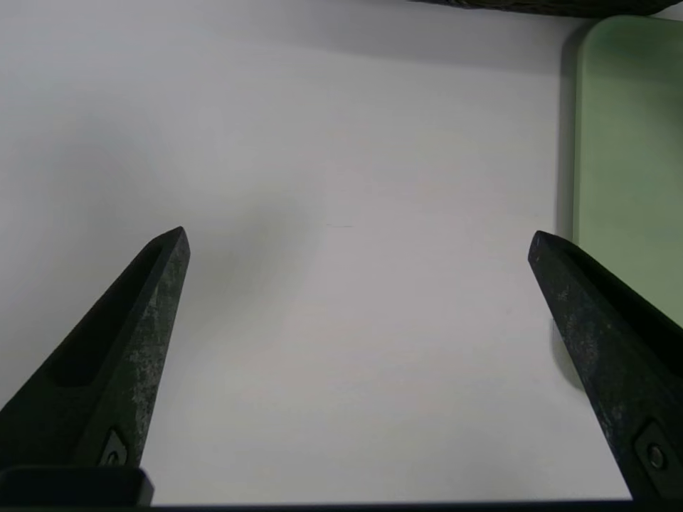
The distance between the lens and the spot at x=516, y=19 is 0.338 m.
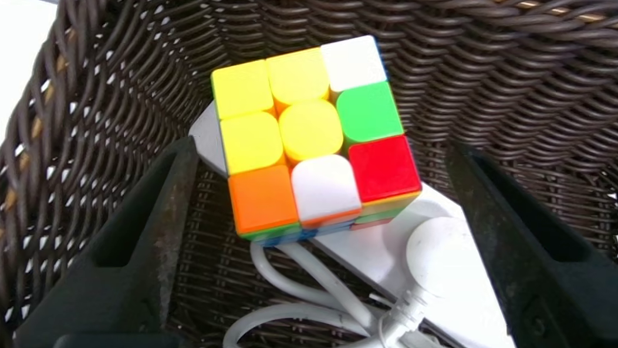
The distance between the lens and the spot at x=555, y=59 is 0.146 m.
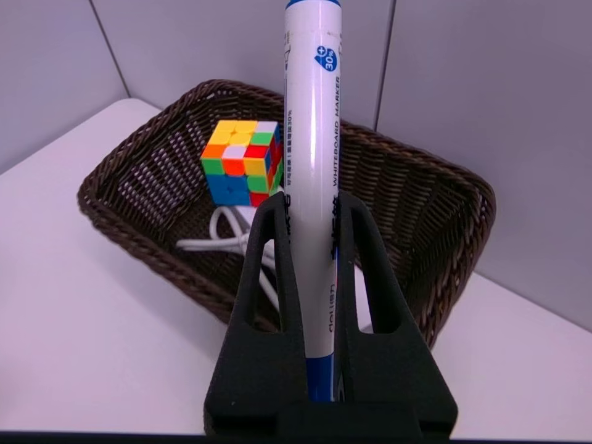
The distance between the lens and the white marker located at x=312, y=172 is 0.116 m.
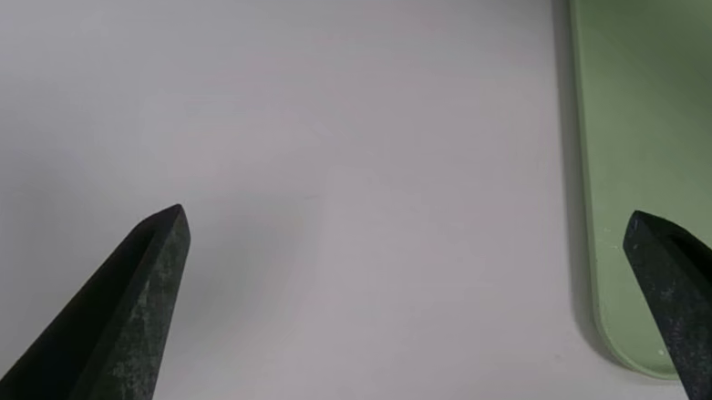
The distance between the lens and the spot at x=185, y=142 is 0.318 m.
